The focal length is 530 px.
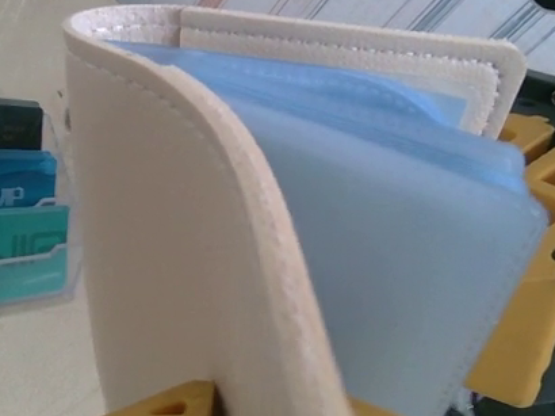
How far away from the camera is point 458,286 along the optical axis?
3.79 inches

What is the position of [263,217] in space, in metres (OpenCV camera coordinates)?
(-0.002, 0.001, 0.069)

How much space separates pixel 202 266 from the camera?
8.9cm

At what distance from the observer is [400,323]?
0.326 ft

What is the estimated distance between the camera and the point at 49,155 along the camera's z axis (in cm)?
34.1

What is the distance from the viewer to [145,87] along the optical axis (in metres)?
0.09

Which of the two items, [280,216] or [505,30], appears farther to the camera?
[505,30]

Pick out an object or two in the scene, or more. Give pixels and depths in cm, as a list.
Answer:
- pale blue sleeves [401, 224]: 9.5 cm

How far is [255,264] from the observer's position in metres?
0.07

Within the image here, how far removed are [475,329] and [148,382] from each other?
7.0 cm

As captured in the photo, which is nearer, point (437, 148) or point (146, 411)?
point (146, 411)

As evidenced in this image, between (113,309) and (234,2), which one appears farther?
(234,2)

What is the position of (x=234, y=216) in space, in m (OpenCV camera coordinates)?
(-0.006, 0.001, 0.075)

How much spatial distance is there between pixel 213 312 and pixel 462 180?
4.9 cm

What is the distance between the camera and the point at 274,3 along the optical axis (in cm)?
67.4

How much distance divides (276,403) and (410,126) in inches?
2.44

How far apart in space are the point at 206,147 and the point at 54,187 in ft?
0.98

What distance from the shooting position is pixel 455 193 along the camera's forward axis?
93 millimetres
